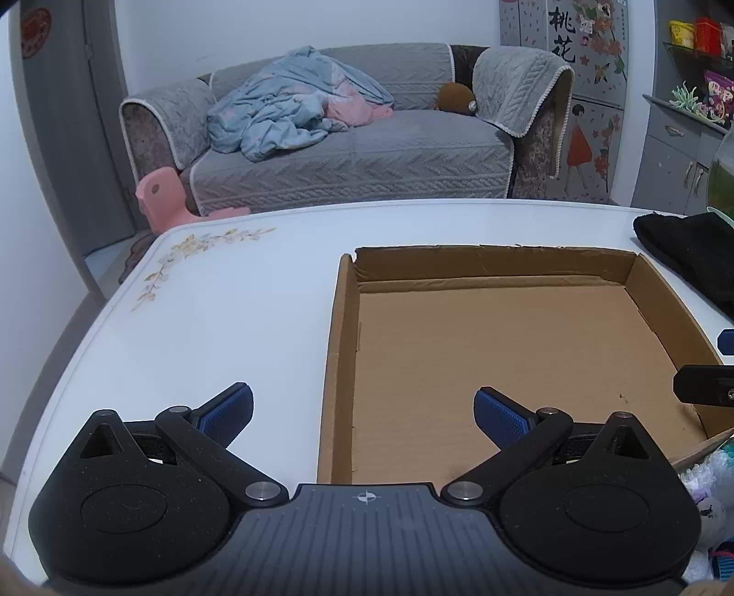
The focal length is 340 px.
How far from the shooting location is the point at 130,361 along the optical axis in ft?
0.969

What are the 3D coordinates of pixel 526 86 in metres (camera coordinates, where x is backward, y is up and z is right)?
(-0.891, 0.765, 0.548)

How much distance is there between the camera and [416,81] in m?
1.343

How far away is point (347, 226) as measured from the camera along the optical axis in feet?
1.490

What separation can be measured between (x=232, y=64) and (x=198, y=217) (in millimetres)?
943

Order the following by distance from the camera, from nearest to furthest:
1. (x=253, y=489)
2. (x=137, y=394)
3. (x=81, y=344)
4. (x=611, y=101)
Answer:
(x=253, y=489) → (x=137, y=394) → (x=81, y=344) → (x=611, y=101)

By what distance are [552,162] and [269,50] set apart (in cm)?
141.4

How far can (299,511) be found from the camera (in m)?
0.054

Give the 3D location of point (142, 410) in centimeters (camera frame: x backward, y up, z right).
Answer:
(-25.1, -8.8, -19.9)

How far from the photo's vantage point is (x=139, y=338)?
1.052ft

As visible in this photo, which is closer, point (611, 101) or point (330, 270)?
point (330, 270)

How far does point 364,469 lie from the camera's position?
0.686 ft

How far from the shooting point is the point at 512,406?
0.359 feet

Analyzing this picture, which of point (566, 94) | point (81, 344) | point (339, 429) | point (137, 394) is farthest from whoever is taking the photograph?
point (566, 94)

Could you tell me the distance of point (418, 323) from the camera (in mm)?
304

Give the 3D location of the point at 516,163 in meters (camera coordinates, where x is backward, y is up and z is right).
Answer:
(-1.113, 0.551, 0.564)

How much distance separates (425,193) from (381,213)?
752mm

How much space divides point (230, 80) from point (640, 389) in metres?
1.809

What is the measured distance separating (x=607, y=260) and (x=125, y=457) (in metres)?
0.418

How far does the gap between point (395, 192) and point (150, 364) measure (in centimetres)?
101.9

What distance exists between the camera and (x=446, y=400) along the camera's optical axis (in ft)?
0.795

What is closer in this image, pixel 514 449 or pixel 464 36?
pixel 514 449

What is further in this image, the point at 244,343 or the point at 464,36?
the point at 464,36
